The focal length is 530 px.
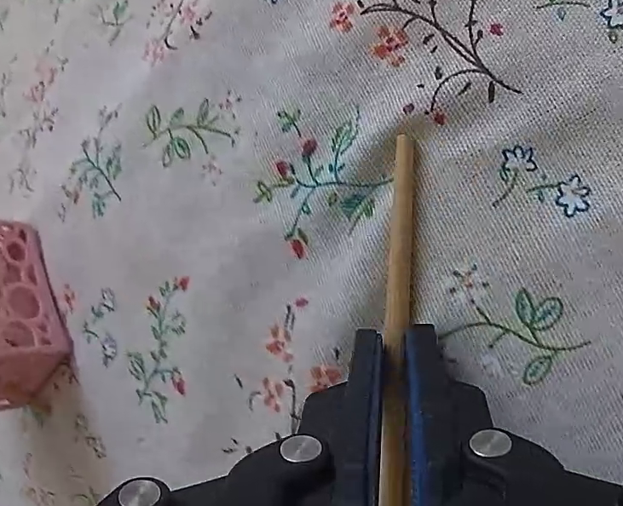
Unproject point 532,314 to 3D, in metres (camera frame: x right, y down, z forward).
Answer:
(0.050, 0.015, 0.113)

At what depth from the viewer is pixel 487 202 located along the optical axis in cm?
11.8

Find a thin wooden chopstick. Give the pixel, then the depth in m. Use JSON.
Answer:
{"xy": [399, 250], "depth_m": 0.128}

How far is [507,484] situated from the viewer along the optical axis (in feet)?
0.231

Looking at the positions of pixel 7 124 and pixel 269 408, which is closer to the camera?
pixel 269 408

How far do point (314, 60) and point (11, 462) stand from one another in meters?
0.279

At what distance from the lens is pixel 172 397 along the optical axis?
0.175 m

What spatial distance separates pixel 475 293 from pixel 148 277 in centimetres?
11.6

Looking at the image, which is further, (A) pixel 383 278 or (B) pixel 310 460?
(A) pixel 383 278

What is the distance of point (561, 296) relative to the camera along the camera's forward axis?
0.358 ft

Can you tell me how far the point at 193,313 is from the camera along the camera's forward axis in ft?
0.556

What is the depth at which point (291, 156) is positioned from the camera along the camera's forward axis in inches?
5.89

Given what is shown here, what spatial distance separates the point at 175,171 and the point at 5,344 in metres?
0.103

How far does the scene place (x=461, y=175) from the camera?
122 millimetres

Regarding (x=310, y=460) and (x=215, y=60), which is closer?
(x=310, y=460)

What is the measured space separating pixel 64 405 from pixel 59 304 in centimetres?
4.6

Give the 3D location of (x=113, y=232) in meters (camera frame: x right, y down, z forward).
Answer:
(-0.078, -0.007, 0.195)

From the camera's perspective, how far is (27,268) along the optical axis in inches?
8.51
